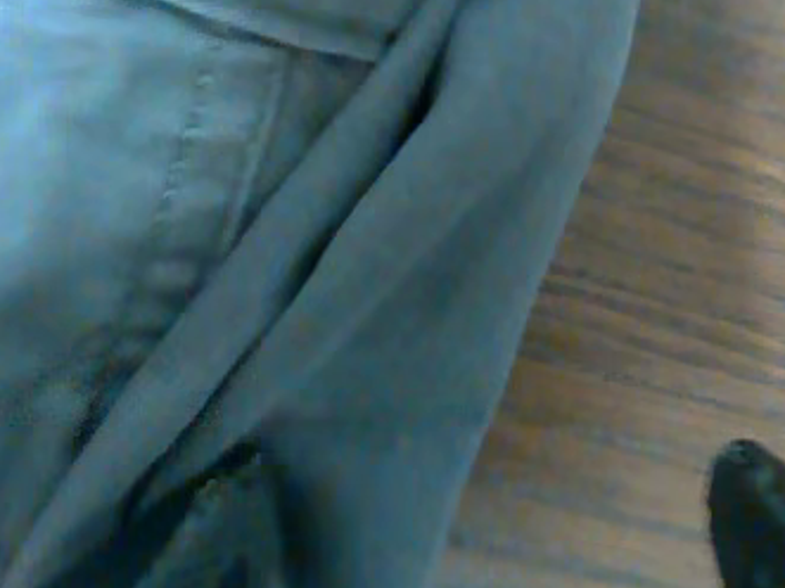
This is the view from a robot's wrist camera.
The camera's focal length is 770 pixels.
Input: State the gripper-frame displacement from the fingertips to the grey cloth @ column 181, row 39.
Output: 1.5 in to the left, 1.9 in up, 1.0 in forward
